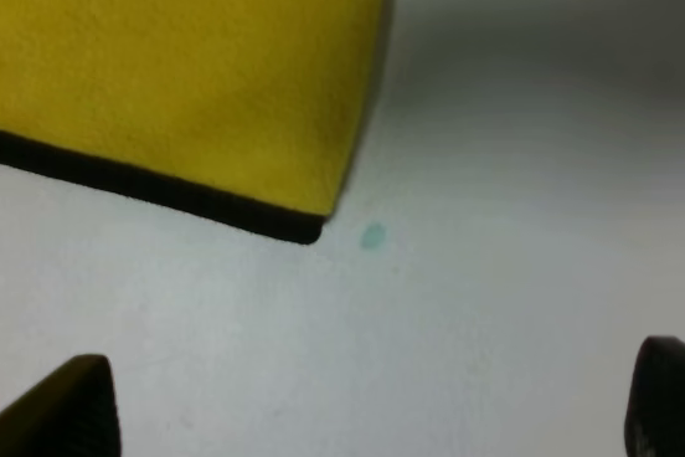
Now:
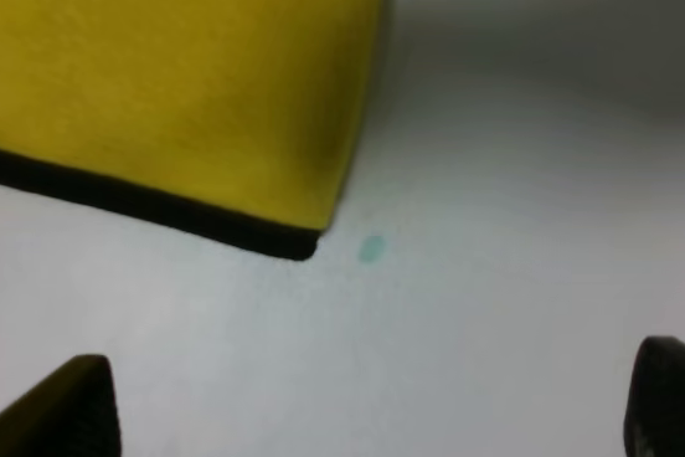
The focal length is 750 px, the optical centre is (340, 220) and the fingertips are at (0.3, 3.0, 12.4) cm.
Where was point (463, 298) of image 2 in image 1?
[459, 285]
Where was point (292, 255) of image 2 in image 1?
[299, 239]
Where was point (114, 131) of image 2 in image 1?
[136, 123]
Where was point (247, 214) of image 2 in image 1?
[257, 200]
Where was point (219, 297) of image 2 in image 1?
[229, 280]
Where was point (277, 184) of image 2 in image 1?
[285, 172]
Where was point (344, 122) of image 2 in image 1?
[348, 116]
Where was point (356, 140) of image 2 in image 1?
[359, 133]
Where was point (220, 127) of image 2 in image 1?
[231, 118]
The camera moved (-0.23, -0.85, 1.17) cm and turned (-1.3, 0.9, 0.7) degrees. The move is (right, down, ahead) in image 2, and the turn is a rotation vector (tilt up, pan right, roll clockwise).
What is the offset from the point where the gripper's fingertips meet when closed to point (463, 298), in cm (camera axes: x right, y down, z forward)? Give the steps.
In image 1: (459, 285)
Lens distortion: small
With the camera's turn undone = (459, 285) rotated by (1.3, -0.9, -0.7) degrees = (447, 266)
Shift in y = 266 − 298 = -32 px
Pixels from centre = 266 − 220 = 46 px
Depth = (focal length × move down − pixels from centre × move ahead) ÷ shift = (750 × (-0.85) − 46 × 1.17) ÷ (-32) = (-637.5 − 53.82) ÷ (-32) = -691.32 ÷ (-32) = 21.6 cm
Right of the camera = (x − centre x) × depth ÷ focal length = (463 − 340) × 21.6 ÷ 750 = 3.5 cm
Down from the camera = (y − centre y) × depth ÷ focal length = (298 − 220) × 21.6 ÷ 750 = 2.2 cm
From the fingertips = (right, down, depth) − fingertips = (3.5, 2.2, 21.6) − (0.3, 3.0, 12.4) = (3.2, -0.8, 9.2) cm
Would the fingertips close on that exact spot? no
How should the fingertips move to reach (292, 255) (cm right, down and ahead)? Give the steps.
In image 1: (299, 239)
Lens distortion: small
With the camera's turn undone = (299, 239) rotated by (1.3, -0.9, -0.7) degrees = (287, 223)
Shift in y = 223 − 255 = -32 px
Pixels from centre = 223 − 220 = 3 px
Depth = (focal length × move down − pixels from centre × move ahead) ÷ shift = (750 × (-0.85) − 3 × 1.17) ÷ (-32) = (-637.5 − 3.51) ÷ (-32) = -641.01 ÷ (-32) = 20.0 cm
Right of the camera = (x − centre x) × depth ÷ focal length = (292 − 340) × 20.0 ÷ 750 = -1.3 cm
Down from the camera = (y − centre y) × depth ÷ focal length = (255 − 220) × 20.0 ÷ 750 = 0.9 cm
From the fingertips = (right, down, depth) − fingertips = (-1.3, 0.9, 20.0) − (0.3, 3.0, 12.4) = (-1.6, -2.1, 7.6) cm
Would the fingertips close on that exact spot? no
